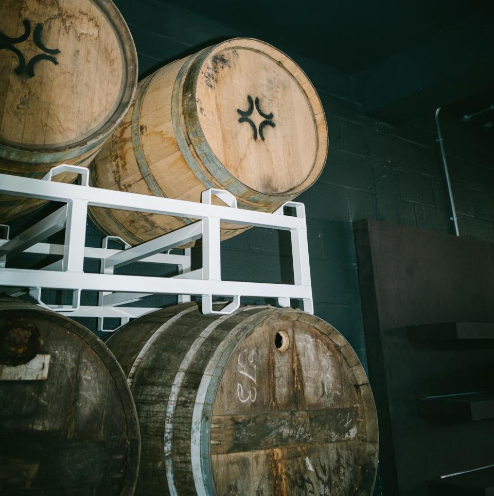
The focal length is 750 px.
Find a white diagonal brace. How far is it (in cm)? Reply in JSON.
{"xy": [156, 245], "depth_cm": 267.9}
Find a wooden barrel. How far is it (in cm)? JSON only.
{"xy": [215, 137], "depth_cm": 257.2}
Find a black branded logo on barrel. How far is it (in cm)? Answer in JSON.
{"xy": [261, 113], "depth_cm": 272.8}
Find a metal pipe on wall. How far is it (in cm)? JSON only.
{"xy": [446, 173], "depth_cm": 496.2}
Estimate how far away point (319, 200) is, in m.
4.119
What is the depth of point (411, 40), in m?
4.136
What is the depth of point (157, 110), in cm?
265.1
